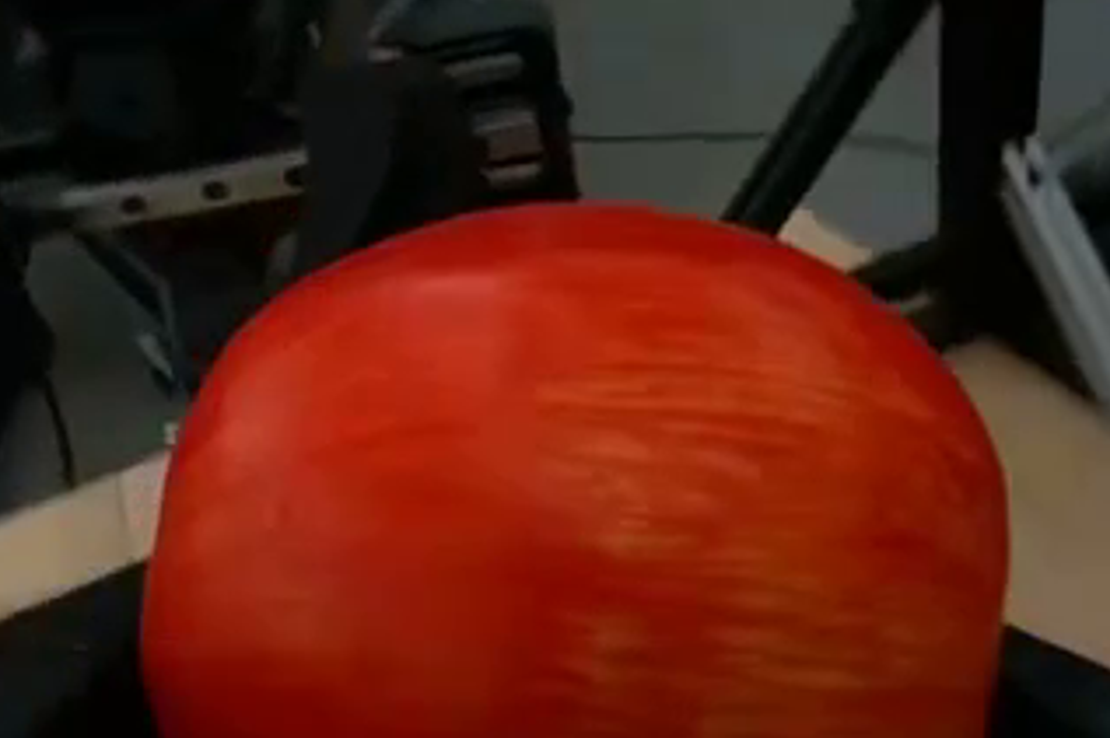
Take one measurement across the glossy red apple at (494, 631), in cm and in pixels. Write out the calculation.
True size ≈ 6.0 cm
Endpoints: (141, 631), (1003, 631)
Size in pixels = 1003 − 141 = 862 px
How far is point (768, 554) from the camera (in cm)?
6.6
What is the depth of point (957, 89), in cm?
52.9
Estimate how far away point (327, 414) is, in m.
0.073
